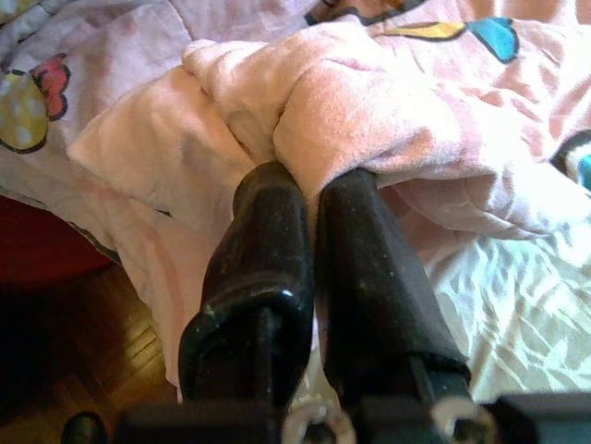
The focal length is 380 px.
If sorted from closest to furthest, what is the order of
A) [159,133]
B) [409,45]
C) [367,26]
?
[159,133] < [409,45] < [367,26]

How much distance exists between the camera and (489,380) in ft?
0.843

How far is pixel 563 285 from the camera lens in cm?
27.6

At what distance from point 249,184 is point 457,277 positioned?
0.734 feet

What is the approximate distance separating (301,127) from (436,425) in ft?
0.195

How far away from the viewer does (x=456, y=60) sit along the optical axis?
0.238 meters

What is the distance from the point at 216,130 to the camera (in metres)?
0.110

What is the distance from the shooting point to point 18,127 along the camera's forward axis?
268 mm

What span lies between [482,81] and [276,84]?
19.7 centimetres

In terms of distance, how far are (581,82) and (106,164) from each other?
0.924ft

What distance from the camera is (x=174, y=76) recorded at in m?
0.132

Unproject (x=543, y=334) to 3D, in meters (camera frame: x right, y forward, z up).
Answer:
(0.182, 0.267, -0.083)

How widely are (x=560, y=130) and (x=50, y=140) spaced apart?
33.7cm

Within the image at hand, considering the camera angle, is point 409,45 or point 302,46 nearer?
point 302,46

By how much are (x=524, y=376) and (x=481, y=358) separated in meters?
0.032

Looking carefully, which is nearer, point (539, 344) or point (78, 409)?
point (539, 344)

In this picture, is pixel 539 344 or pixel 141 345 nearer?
pixel 539 344

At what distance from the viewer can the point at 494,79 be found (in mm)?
237

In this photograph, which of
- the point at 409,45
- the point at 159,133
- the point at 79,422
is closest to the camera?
the point at 159,133

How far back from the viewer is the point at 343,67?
0.293ft

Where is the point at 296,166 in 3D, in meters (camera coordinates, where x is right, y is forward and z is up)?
(0.001, 0.077, 0.011)

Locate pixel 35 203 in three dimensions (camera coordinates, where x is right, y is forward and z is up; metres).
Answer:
(-0.210, 0.306, 0.013)

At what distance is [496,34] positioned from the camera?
0.248 meters
